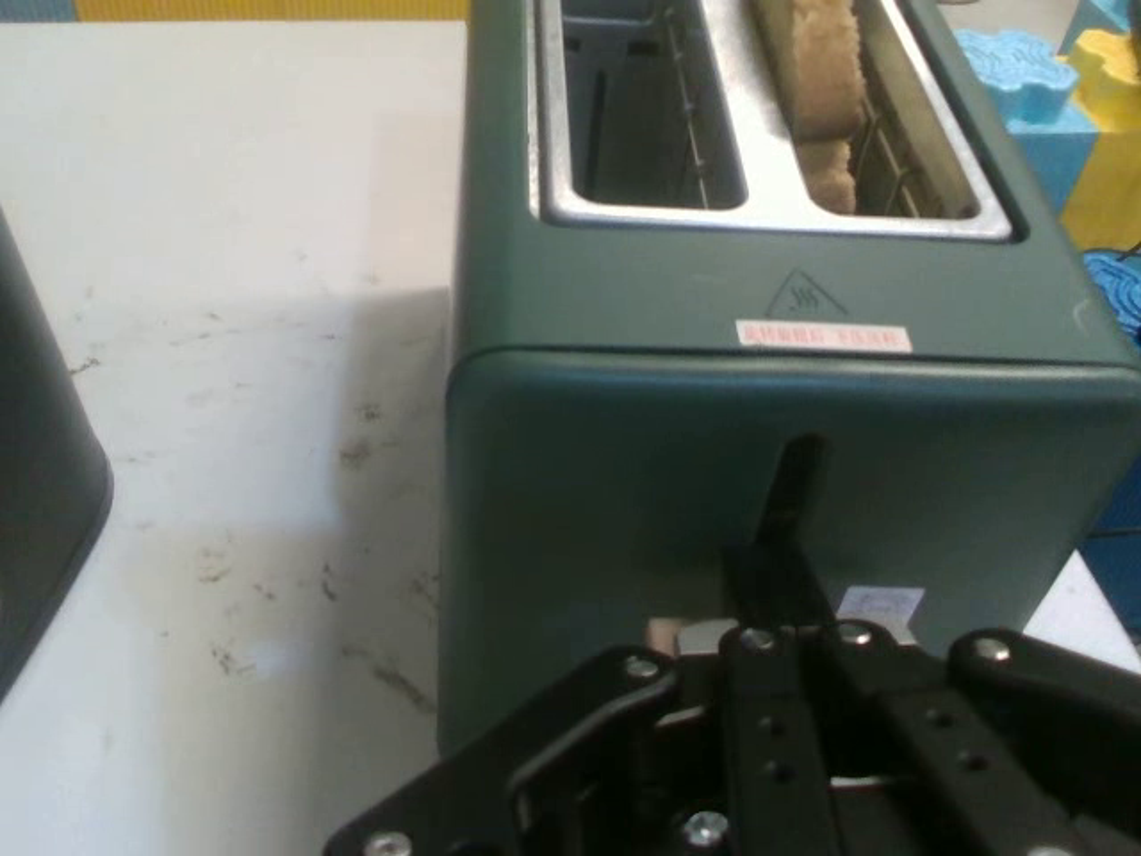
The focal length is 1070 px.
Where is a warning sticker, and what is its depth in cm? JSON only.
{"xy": [826, 334], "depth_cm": 18.4}
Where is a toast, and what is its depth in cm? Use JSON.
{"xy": [822, 82], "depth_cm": 21.9}
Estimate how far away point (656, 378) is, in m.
0.176
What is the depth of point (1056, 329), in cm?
19.1
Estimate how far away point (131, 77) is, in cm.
51.7
